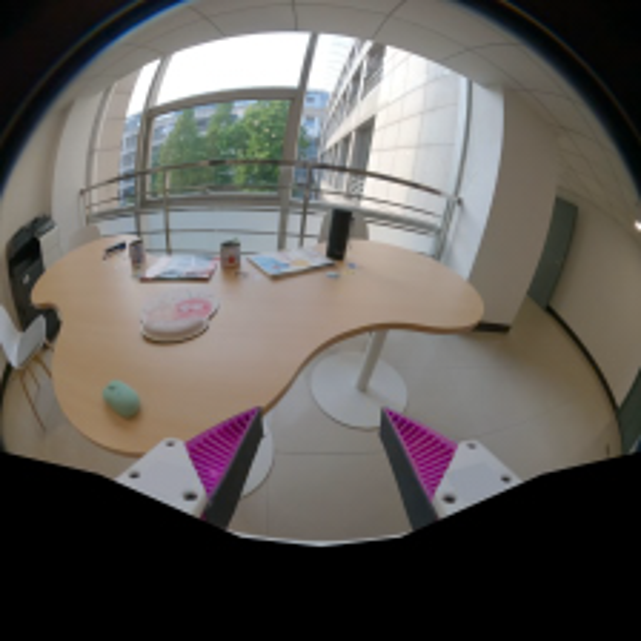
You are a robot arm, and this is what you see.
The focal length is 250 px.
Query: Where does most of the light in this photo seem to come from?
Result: Daylight through the large window
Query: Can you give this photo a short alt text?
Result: Fisheye view of a gripper facing a curvy wooden table by a window
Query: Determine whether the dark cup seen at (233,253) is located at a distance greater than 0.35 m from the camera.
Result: Yes
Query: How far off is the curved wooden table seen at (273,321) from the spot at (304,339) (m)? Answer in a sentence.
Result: The real-world distance between the spot at (304,339) and the curved wooden table seen at (273,321) is approximately 0.096 m.
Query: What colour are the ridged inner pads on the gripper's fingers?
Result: The ridged pads are bright magenta.
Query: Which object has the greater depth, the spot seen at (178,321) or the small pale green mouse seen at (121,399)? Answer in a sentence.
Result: Checking the spot seen at (178,321) against the small pale green mouse seen at (121,399), the farther from the camera turns out to be the spot seen at (178,321).
